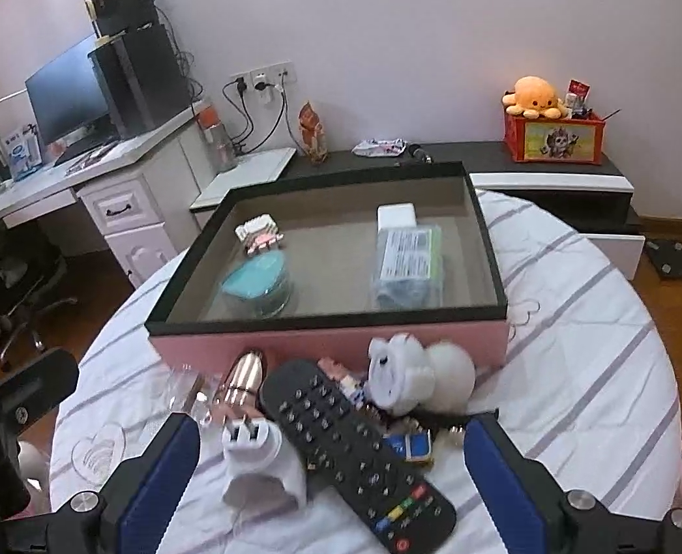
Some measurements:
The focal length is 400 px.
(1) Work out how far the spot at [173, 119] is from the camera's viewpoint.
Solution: Estimated at 126.6 cm.
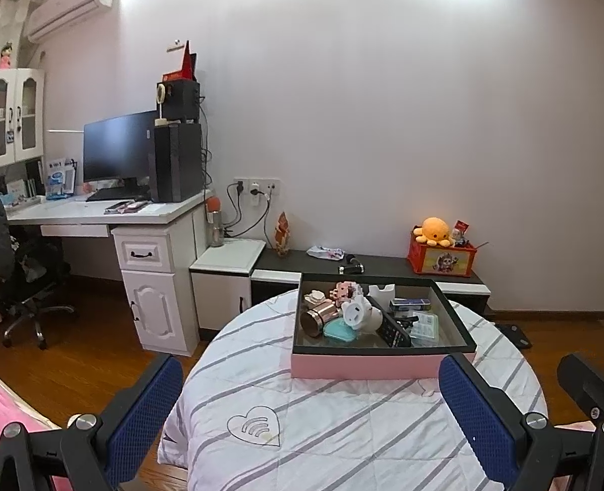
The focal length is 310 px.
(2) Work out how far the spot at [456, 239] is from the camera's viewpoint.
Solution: Estimated at 154.3 cm.
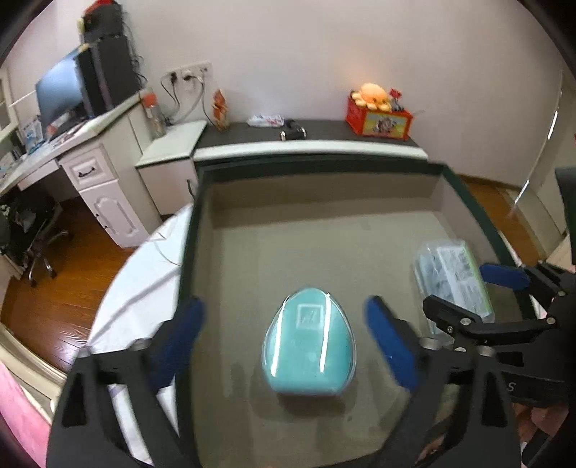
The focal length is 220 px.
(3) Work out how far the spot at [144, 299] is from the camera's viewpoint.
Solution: Estimated at 16.9 cm.
